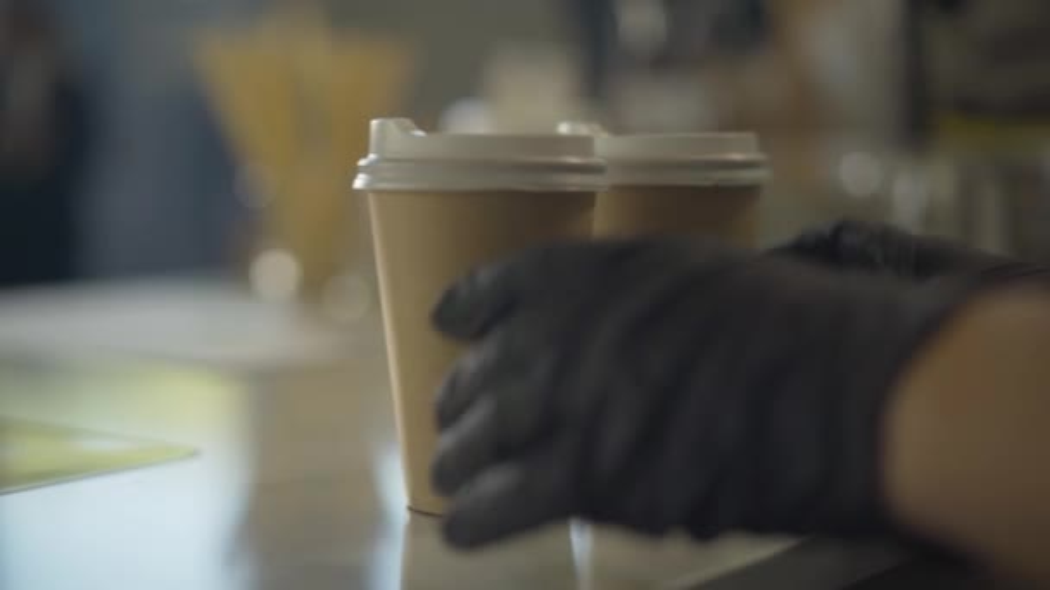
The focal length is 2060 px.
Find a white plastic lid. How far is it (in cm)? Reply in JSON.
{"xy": [477, 161], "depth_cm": 73.5}
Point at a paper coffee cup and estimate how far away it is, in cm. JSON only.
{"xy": [458, 237], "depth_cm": 74.7}
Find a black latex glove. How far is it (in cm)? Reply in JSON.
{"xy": [672, 389], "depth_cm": 66.2}
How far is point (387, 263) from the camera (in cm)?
76.9
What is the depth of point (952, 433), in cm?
65.0
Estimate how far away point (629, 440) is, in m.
0.657
